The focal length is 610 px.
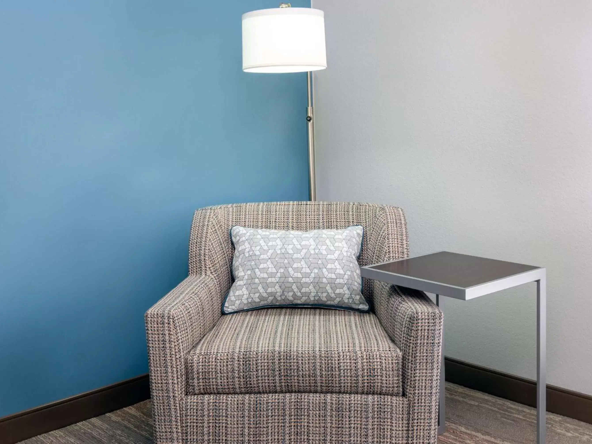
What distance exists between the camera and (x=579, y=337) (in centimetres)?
217

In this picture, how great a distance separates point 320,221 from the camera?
230 cm

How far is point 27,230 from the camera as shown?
6.86 ft

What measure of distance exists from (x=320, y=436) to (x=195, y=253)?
802mm

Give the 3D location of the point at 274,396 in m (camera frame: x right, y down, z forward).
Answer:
(-0.06, 0.49, 1.70)

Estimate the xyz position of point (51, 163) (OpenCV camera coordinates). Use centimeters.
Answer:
(-86, -21, 212)

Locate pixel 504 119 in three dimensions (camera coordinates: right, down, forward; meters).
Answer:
(0.78, -0.38, 2.27)

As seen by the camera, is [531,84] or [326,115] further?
[326,115]

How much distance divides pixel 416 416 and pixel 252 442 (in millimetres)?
466

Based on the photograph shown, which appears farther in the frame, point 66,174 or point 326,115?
point 326,115

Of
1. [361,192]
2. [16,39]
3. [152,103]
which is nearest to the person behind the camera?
[16,39]

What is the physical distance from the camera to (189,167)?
8.31 feet

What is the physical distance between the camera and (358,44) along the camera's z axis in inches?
108

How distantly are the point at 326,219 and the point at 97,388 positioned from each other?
1102mm

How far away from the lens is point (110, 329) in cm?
236

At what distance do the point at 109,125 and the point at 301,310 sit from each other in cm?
100

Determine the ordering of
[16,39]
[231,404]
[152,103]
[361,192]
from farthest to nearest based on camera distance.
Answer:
[361,192]
[152,103]
[16,39]
[231,404]

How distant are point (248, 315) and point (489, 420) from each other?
0.98m

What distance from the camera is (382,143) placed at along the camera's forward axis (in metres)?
2.70

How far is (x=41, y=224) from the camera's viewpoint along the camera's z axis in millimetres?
2121

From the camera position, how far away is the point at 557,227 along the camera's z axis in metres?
2.18

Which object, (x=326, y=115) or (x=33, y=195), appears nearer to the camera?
(x=33, y=195)

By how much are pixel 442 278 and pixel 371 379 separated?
0.35 m
